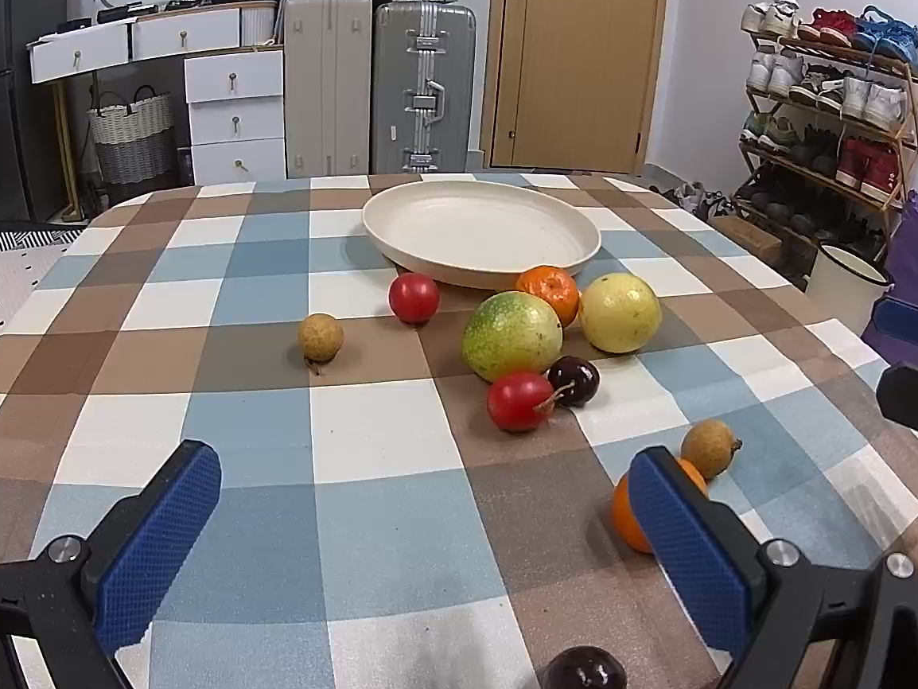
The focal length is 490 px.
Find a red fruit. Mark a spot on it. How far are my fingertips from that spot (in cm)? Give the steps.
Where the fingertips would meet: at (421, 430), depth ≈ 13.1 cm
Red fruit: at (414, 299), depth ≈ 29.1 cm
Forward = object depth − fingertip depth = 29.1 − 13.1 = 16.0 cm
Right of the fingertips ≈ -0.4 cm
Down from the fingertips ≈ -3.7 cm
Straight-line distance = √(forward² + right² + down²) = √(16.0² + (-0.4)² + (-3.7)²) = 16.4 cm
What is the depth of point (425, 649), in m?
0.135
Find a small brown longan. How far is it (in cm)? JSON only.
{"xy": [711, 446], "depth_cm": 18.8}
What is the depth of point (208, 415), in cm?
22.3
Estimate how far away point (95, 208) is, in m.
1.600
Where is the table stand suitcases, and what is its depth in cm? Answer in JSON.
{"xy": [425, 84], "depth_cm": 153.9}
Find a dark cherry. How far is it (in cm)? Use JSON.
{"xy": [585, 683], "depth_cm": 10.5}
